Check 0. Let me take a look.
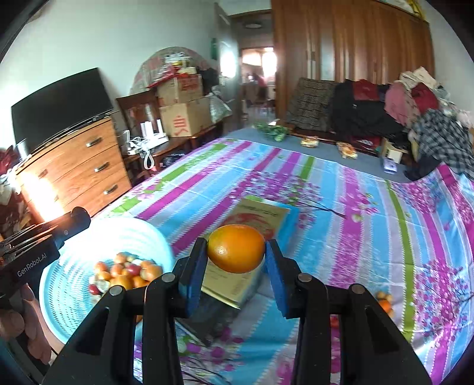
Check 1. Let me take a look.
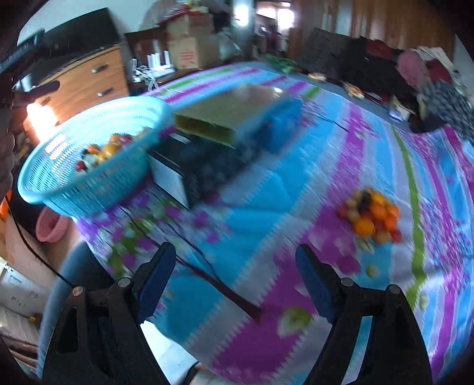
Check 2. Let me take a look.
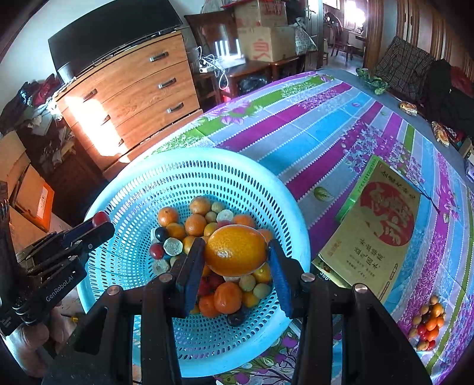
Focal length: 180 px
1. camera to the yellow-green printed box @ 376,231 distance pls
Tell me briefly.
19.3 cm.
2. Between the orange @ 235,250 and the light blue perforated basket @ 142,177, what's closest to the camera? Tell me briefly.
I'd say the orange.
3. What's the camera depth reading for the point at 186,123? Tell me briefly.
I'd estimate 110.9 cm.
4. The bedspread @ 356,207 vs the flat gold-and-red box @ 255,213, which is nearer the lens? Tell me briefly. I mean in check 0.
The flat gold-and-red box, it seems.
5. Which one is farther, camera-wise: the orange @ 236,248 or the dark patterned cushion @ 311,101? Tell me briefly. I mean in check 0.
I think the dark patterned cushion.
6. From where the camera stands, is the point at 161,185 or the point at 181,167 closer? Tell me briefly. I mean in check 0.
The point at 161,185.
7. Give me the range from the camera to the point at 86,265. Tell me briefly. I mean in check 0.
Roughly 33.9 cm.
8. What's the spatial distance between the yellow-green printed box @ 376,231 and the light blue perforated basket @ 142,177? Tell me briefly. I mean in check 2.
Straight line: 38.9 cm.
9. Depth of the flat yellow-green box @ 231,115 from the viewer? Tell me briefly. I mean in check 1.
About 25.0 cm.
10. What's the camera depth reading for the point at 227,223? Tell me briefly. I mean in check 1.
Looks like 25.8 cm.
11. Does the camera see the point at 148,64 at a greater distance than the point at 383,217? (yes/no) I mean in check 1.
Yes
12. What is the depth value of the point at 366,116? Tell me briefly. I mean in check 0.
Estimated at 107.0 cm.
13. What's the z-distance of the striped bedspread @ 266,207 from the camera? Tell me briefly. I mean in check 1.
29.0 cm, roughly.
